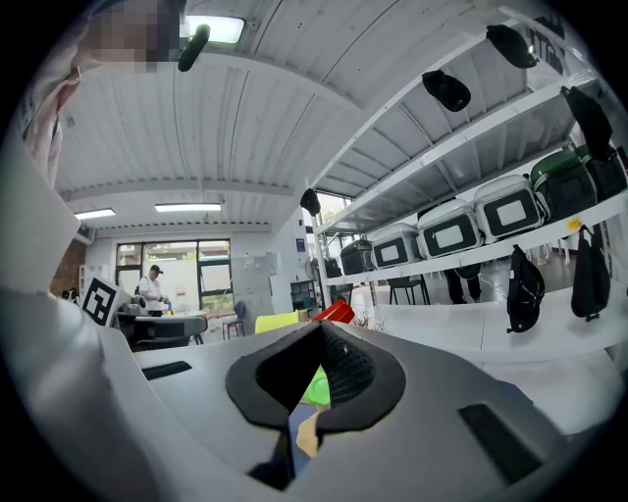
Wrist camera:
Checking: how far is the spot at (188, 189) from my camera right now? Roughly is fine.
The camera is 1.8 meters from the spot at (188, 189).

Depth estimate for the spot at (231, 293), please. Roughly is fine.
Somewhere near 3.5 meters.

depth from camera for the spot at (209, 177)
Roughly is fine.
Roughly 2.0 meters from the viewpoint.

What's the range from the camera to the spot at (229, 143)? Roughly is fine.
The camera is 1.5 meters from the spot at (229, 143).

Work out how far the spot at (387, 147) is from the spot at (229, 143). Roughly is fine.
Estimated: 1.9 meters.

Say the depth of the spot at (387, 147). Roughly is fine.
Maybe 0.9 meters.

Estimate depth: the spot at (437, 236). Roughly is fine.
It's 0.6 meters away.

